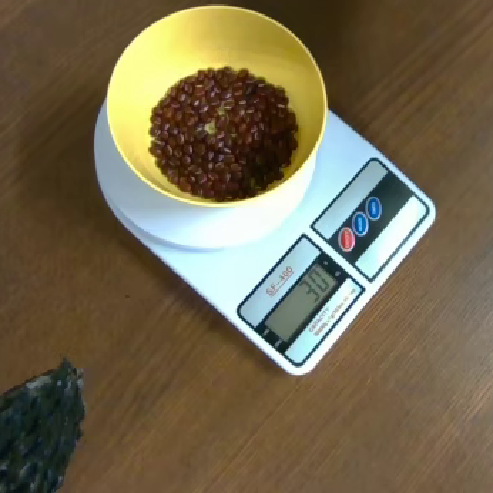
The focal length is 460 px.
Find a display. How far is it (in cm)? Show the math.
Position in the image: (314, 287)
Edge pixels: (275, 333), (326, 272)
Span in the image = √((326 - 275)² + (333 - 272)²) = 80 px
Actual span ≈ 5.2 cm
Depth = focal length × actual span / span in the image = 460 × 5.2 / 80 = 29.9 cm
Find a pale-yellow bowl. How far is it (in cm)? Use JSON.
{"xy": [215, 36], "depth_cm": 28.2}
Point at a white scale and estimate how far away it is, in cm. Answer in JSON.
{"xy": [289, 264], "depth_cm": 30.3}
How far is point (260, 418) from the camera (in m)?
0.303
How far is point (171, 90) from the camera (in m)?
0.293
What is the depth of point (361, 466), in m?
0.302
